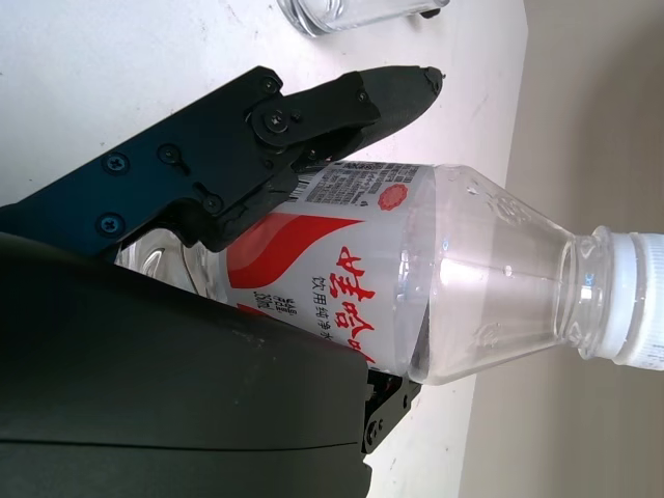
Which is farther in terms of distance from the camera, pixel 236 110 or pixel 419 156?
pixel 419 156

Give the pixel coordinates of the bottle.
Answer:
[447, 281]

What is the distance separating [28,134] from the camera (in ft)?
0.440

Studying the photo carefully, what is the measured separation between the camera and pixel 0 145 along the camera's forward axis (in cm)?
12.8

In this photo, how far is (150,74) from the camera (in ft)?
0.552

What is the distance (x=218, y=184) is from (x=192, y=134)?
0.010 metres

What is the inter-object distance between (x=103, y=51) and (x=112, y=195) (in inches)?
4.72

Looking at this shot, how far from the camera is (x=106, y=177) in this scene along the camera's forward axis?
6.7 centimetres

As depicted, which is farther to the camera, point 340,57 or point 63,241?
point 340,57

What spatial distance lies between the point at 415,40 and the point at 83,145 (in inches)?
13.02

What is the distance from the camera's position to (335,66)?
272mm

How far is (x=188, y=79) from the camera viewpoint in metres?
0.183

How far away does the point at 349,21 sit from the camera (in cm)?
26.7

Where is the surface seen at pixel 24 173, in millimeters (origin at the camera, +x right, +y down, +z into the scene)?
(-105, -25, 134)

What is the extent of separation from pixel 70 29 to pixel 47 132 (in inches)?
1.52

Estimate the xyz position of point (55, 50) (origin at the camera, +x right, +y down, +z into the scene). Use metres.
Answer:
(-0.099, -0.069, 0.140)

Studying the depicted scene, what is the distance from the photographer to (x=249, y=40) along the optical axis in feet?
0.696

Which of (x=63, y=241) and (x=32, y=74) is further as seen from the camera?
(x=32, y=74)
